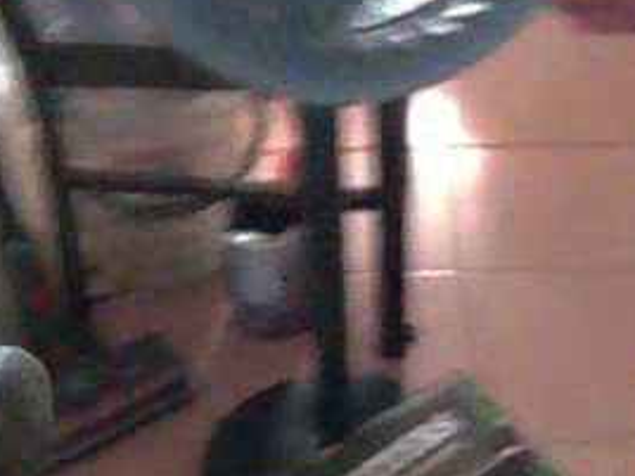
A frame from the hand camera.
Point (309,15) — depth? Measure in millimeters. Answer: 480 mm
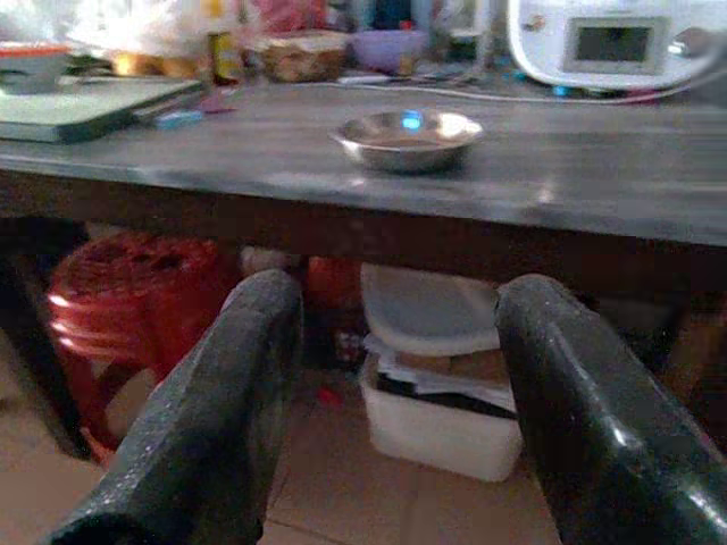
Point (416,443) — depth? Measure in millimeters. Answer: 876 mm
